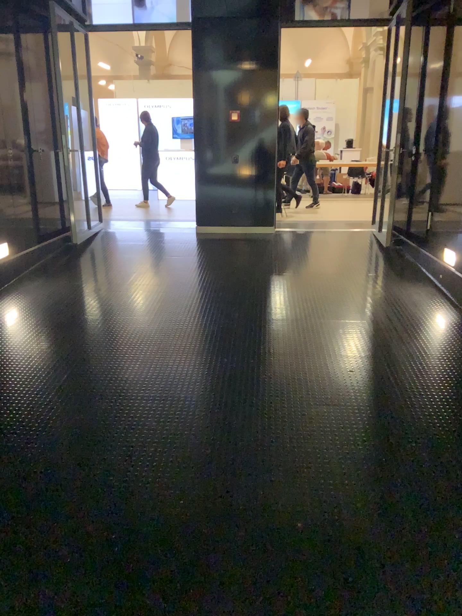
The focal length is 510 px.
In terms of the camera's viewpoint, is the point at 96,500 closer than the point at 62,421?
Yes

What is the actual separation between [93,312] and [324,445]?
7.73 ft

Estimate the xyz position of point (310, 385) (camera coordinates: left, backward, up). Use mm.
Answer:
(-462, -3014, -464)

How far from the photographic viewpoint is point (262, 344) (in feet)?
11.6

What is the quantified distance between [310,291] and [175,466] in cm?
255

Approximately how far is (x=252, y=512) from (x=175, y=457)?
0.50m

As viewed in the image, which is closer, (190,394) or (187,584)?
(187,584)

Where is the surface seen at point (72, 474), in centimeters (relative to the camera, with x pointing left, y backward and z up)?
(71, -229, -75)

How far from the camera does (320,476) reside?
7.43ft

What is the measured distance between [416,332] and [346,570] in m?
2.25

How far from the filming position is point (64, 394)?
9.59 ft

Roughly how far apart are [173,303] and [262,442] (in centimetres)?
205

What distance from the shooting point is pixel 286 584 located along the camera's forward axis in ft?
5.72

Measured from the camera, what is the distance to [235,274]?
4.98 m

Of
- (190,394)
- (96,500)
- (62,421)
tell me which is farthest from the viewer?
(190,394)

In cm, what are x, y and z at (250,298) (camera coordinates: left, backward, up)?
(-16, -438, 7)

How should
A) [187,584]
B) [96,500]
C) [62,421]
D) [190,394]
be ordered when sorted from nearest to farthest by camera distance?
1. [187,584]
2. [96,500]
3. [62,421]
4. [190,394]

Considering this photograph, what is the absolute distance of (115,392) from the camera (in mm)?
2955

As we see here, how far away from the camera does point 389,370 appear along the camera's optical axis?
3.18m

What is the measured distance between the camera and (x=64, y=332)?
12.3 feet

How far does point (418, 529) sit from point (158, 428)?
1291 millimetres

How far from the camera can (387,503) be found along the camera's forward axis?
2096mm

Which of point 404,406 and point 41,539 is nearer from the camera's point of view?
point 41,539
